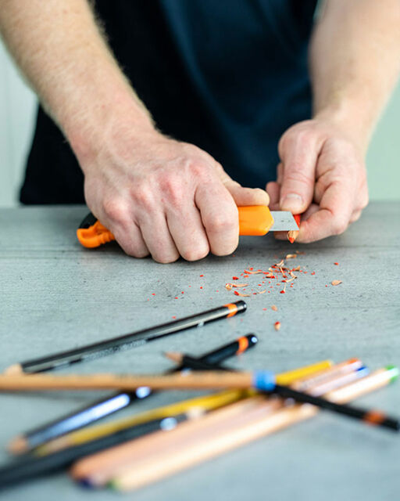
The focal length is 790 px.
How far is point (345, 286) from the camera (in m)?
0.613
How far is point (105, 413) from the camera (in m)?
0.428
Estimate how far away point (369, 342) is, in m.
0.512
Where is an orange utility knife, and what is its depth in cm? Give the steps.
Position in the image: (247, 225)
Endpoints: (76, 233), (294, 218)
Size in the image = √((294 - 76)² + (233 - 218)²) = 219 px
True size ≈ 18.8 cm
Distance = focal length · true size / size in the image = 790 · 18.8 / 219 = 67.8 cm
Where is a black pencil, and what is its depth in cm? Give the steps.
Position in the image: (114, 401)
Endpoints: (8, 448), (255, 338)
Size in the image = √((255 - 8)² + (448 - 338)²) = 270 px
True size ≈ 14.4 cm
Distance = focal length · true size / size in the image = 790 · 14.4 / 270 = 42.1 cm
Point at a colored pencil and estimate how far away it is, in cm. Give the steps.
Position in the image: (166, 412)
Endpoints: (35, 452), (330, 365)
Size in the image = √((330 - 35)² + (452 - 365)²) = 308 px
True size ≈ 16.1 cm
Distance = focal length · true size / size in the image = 790 · 16.1 / 308 = 41.3 cm
